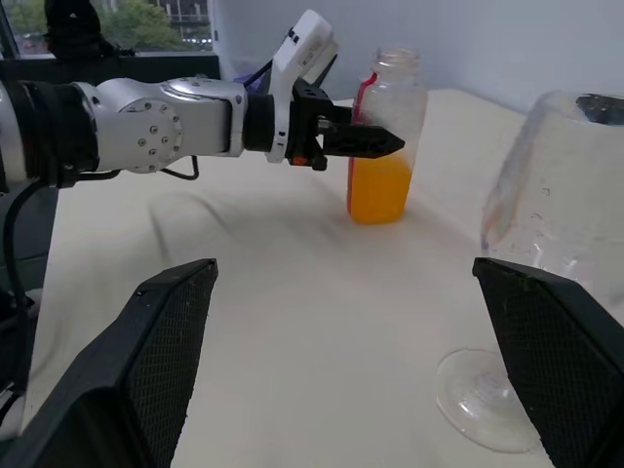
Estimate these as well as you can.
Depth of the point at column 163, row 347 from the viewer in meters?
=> 0.068 meters.
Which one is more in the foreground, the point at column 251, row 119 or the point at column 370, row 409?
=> The point at column 370, row 409.
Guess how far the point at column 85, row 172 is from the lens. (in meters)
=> 0.269 meters.
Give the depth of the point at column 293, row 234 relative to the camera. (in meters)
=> 0.368 meters.
